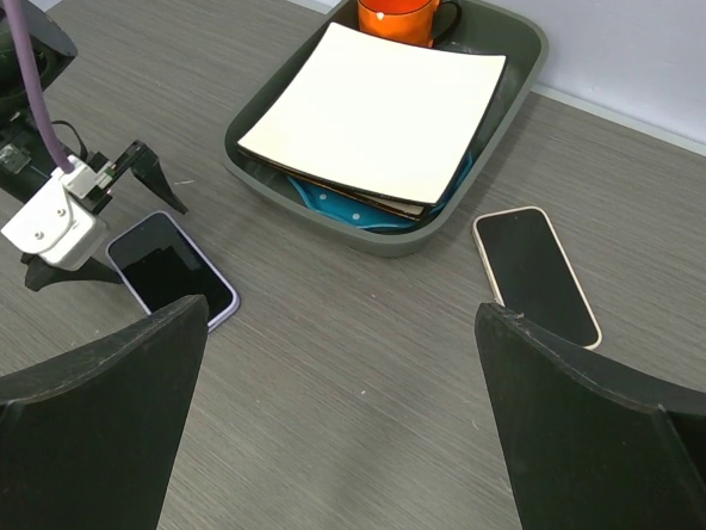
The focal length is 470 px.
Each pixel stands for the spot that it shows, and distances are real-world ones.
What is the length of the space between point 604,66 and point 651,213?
7.18 inches

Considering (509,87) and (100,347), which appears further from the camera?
(509,87)

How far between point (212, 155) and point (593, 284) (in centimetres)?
42.6

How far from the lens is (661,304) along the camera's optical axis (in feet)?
1.391

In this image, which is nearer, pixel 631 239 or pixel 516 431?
pixel 516 431

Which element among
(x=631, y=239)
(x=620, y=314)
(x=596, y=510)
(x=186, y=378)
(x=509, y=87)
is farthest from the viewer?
(x=509, y=87)

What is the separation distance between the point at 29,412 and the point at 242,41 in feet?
2.178

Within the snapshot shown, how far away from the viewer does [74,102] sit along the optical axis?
1.956 ft

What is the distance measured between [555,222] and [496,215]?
0.060 metres

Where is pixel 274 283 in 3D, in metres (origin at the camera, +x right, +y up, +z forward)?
(-0.076, -0.018, 0.457)

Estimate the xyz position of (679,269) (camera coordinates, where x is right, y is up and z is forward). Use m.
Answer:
(0.307, -0.004, 0.439)

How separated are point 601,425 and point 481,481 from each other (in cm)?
32.6

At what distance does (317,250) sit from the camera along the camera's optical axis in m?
0.471

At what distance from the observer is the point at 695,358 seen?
0.399 meters

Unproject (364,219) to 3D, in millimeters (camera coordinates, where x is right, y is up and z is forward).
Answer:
(11, 46, 470)

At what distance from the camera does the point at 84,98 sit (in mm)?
598

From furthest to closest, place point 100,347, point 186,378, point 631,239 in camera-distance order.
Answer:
1. point 631,239
2. point 186,378
3. point 100,347

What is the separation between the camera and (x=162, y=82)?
602 mm

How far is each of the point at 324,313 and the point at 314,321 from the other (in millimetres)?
13

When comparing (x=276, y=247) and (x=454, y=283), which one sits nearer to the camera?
(x=454, y=283)

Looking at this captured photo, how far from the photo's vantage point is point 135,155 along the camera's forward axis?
0.356 meters

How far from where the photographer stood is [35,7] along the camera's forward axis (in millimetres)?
306

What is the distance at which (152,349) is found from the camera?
10.9 centimetres
